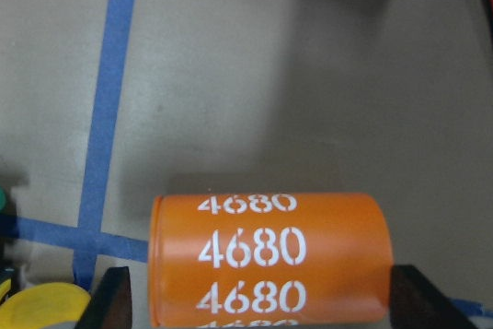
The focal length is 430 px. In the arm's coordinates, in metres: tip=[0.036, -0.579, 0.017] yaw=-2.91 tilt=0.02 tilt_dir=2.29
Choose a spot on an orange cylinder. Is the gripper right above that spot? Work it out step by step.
Orange cylinder: at (244, 260)
Going straight down, the gripper lands at: (256, 274)
Error right in the image ≈ -0.005 m
Error up in the image ≈ 0.017 m
Image right, in the arm's axes = (cos(yaw), sin(yaw)) = (cos(-2.91), sin(-2.91)) = (-0.973, -0.230)
Image up, in the arm's axes = (-sin(yaw), cos(yaw)) = (0.230, -0.973)
Move = error right · image right + error up · image up = -0.005 · (-0.973, -0.230) + 0.017 · (0.230, -0.973) = (0.009, -0.015) m
New position = tip + move = (0.036, -0.579) + (0.009, -0.015) = (0.045, -0.594) m
Distance to move = √(0.009² + (-0.015)²) = 0.017 m
Lined up (within 0.02 m)? 0.017 < 0.02, so yes
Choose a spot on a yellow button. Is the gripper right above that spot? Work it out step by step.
Yellow button: at (48, 304)
Going straight down, the gripper lands at: (256, 274)
Error right in the image ≈ -0.082 m
Error up in the image ≈ -0.015 m
Image right, in the arm's axes = (cos(yaw), sin(yaw)) = (cos(-2.91), sin(-2.91)) = (-0.973, -0.230)
Image up, in the arm's axes = (-sin(yaw), cos(yaw)) = (0.230, -0.973)
Move = error right · image right + error up · image up = -0.082 · (-0.973, -0.230) + (-0.015) · (0.230, -0.973) = (0.076, 0.033) m
New position = tip + move = (0.036, -0.579) + (0.076, 0.033) = (0.112, -0.546) m
Distance to move = √(0.076² + 0.033²) = 0.083 m
Lined up (within 0.02 m)? 0.083 ≥ 0.02, so no
